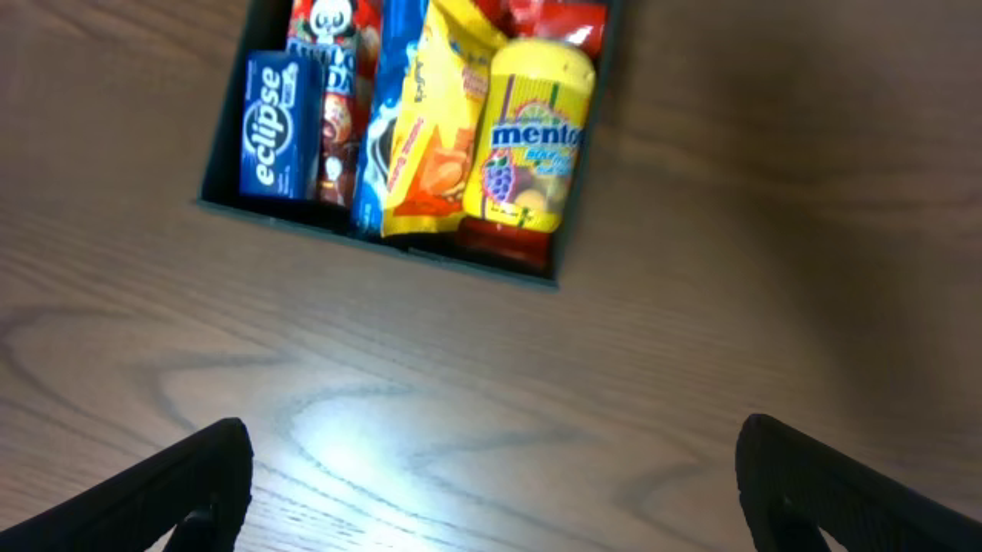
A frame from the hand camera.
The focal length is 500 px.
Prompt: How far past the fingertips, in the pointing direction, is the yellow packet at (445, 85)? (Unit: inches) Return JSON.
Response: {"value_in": 7.4}

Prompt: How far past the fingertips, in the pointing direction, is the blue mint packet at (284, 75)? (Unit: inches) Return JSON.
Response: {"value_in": 8.3}

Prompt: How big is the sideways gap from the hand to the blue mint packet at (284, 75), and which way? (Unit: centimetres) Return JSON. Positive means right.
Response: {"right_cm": -10.9}

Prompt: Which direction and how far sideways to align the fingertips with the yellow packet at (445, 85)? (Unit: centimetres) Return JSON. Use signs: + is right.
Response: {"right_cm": -2.1}

